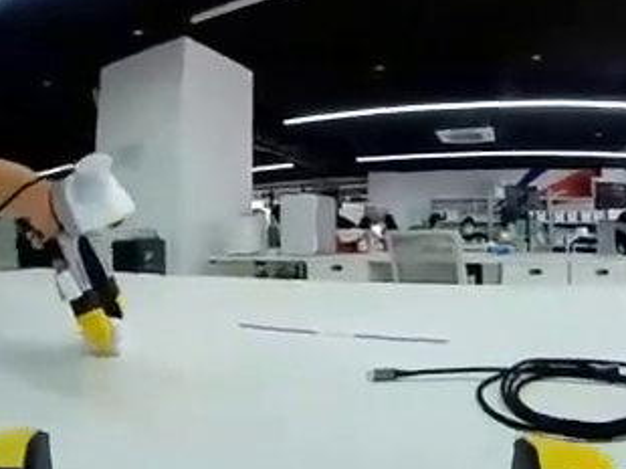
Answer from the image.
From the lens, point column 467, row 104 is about 4858 mm away.
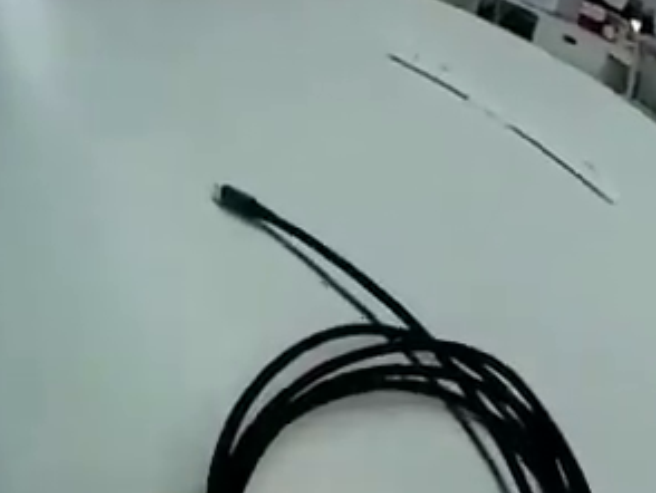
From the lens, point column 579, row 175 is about 402 mm away.
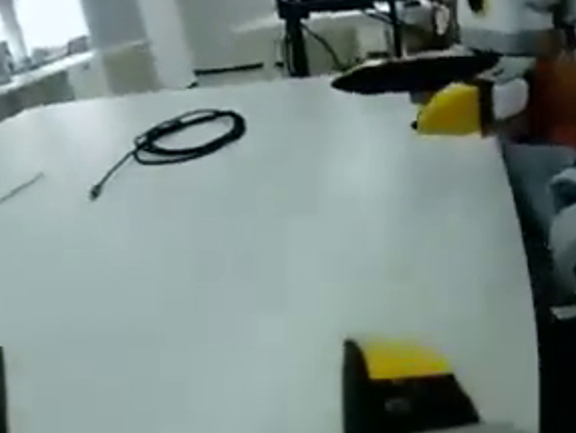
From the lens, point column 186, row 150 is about 518 mm away.
